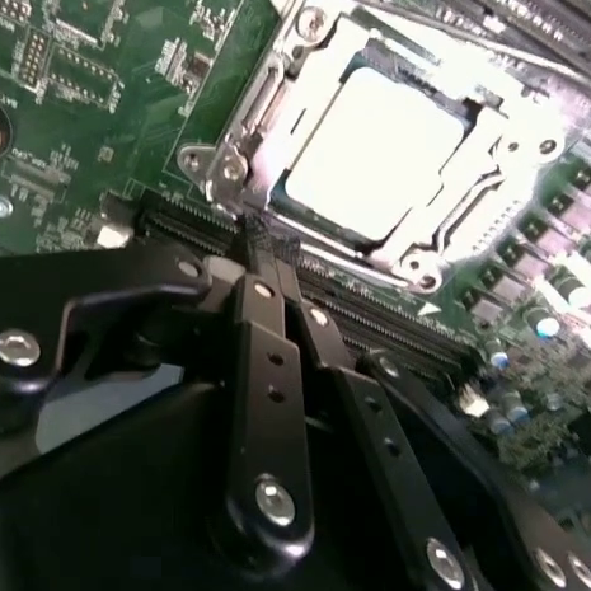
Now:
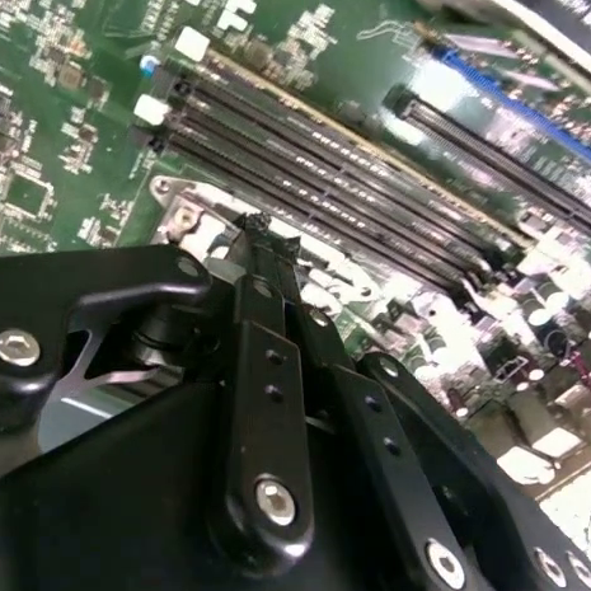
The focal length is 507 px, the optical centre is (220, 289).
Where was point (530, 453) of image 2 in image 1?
out of view
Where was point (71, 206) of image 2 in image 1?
[149, 21]
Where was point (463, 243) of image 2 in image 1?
out of view
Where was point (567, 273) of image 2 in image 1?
out of view
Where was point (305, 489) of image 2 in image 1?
on the gripper
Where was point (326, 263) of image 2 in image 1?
[500, 100]
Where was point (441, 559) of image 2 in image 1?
on the gripper
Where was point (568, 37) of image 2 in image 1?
out of view
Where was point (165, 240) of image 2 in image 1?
[282, 64]
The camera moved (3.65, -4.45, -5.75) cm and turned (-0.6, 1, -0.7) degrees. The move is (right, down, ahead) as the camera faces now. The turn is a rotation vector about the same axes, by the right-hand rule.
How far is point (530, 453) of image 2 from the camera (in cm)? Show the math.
In image 1: out of view, so can't triangulate
Estimated depth ~ 21.9 cm
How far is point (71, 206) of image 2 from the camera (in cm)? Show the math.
In image 1: (149, 21)
Lens distortion: small
Corrected for the turn = (149, 21) rotated by (0.6, -1, 0.7) degrees = (143, 13)
Shift in y = 13 - 206 = -193 px
Pixels from centre = 13 - 289 = -276 px
Depth = (focal length * move down - pixels from centre * move ahead) / shift = (507 * (-4.45) - (-276) * (-5.75)) / (-193) = (-2256.15 - 1587) / (-193) = -3843.15 / (-193) = 19.9 cm
